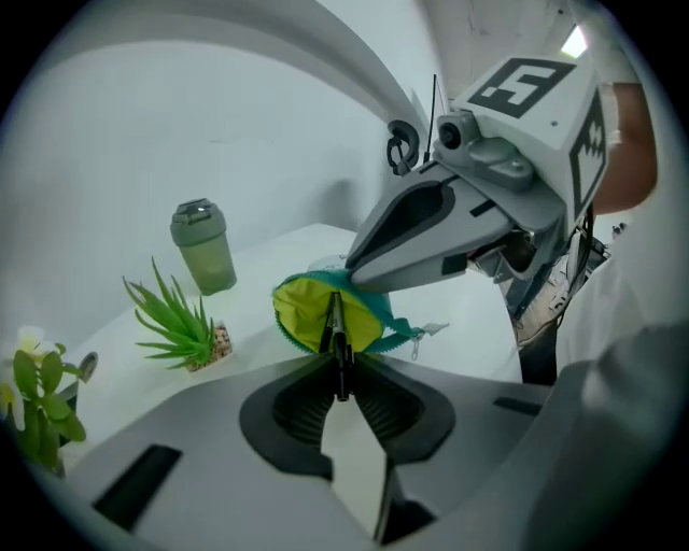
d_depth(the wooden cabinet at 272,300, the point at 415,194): Not visible.
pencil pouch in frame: 1.
